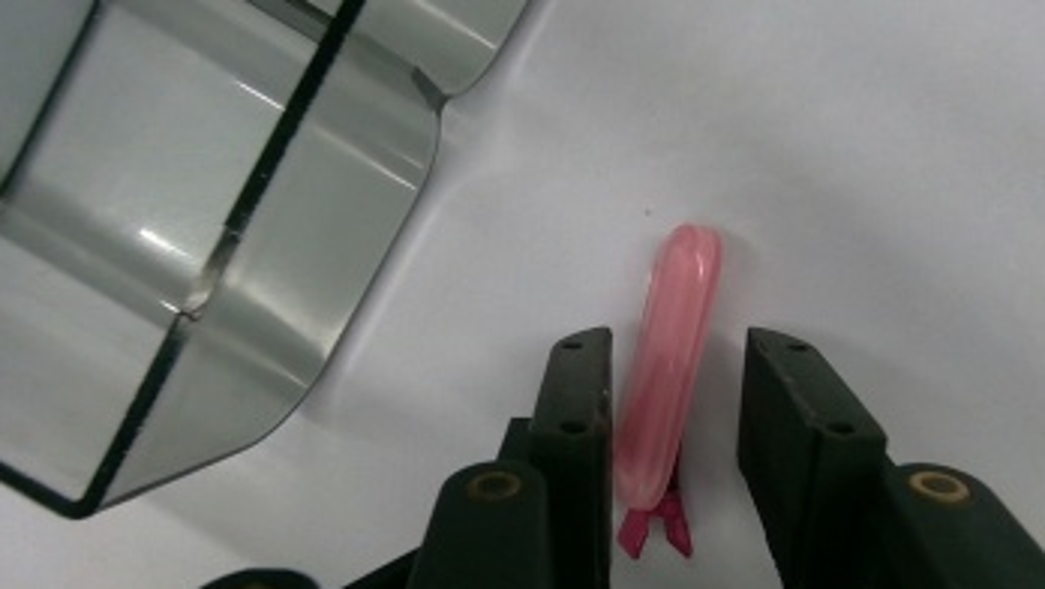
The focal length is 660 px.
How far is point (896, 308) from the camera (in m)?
0.113
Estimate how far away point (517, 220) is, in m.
0.112
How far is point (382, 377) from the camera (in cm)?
11.4
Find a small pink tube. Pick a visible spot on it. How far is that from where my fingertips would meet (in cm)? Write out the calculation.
Where the fingertips would meet: at (675, 398), depth ≈ 11.2 cm
Small pink tube: at (689, 262), depth ≈ 10.6 cm
Ahead = object depth - fingertip depth = 10.6 - 11.2 = -0.6 cm
Right of the fingertips ≈ 0.2 cm
Down from the fingertips ≈ -2.2 cm
Total distance = √(ahead² + right² + down²) = √((-0.6)² + 0.2² + (-2.2)²) = 2.3 cm
